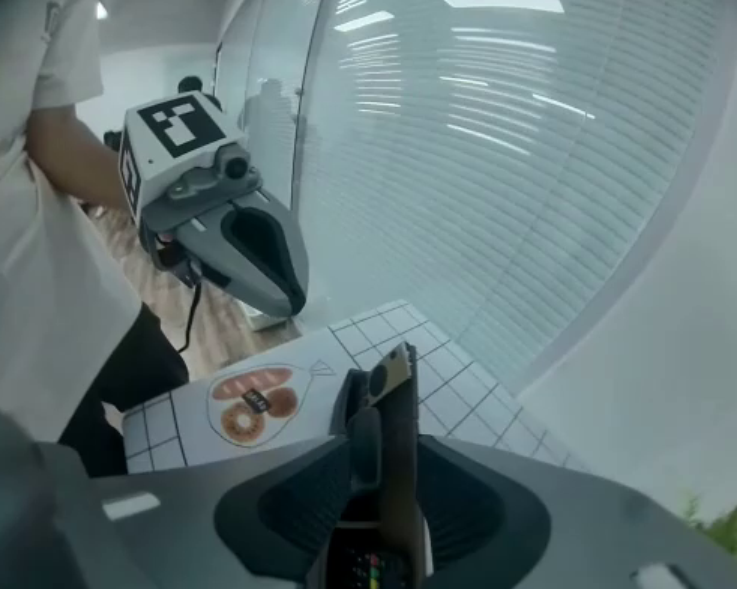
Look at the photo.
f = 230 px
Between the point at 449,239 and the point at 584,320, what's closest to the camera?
the point at 584,320
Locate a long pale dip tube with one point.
not in frame
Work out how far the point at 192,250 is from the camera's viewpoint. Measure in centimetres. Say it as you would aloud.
fourteen centimetres
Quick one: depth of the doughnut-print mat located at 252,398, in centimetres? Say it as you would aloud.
thirty centimetres
